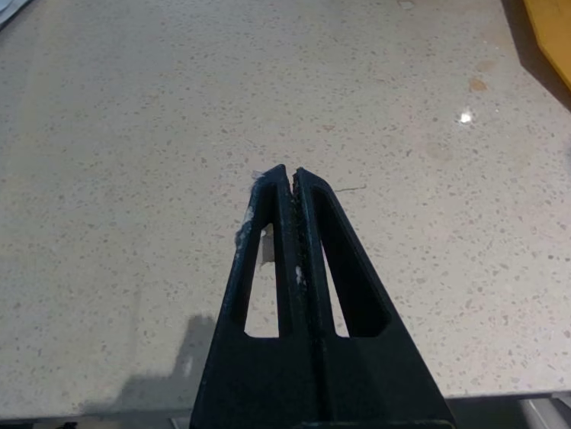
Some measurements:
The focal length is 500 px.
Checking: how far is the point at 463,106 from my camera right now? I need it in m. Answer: Roughly 0.43 metres from the viewpoint.
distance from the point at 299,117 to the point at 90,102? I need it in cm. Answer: Best guess: 19 centimetres.
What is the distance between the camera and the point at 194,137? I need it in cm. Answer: It's roughly 41 centimetres from the lens.
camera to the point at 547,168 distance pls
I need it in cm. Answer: 40 centimetres from the camera.
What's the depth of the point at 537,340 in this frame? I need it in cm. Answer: 34 centimetres.
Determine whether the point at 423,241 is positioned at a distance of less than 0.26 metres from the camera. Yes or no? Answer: no
